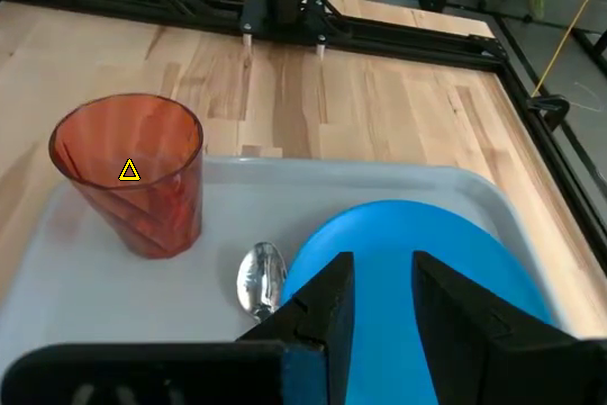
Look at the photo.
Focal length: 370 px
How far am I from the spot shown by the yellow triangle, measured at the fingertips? About 0.256m.
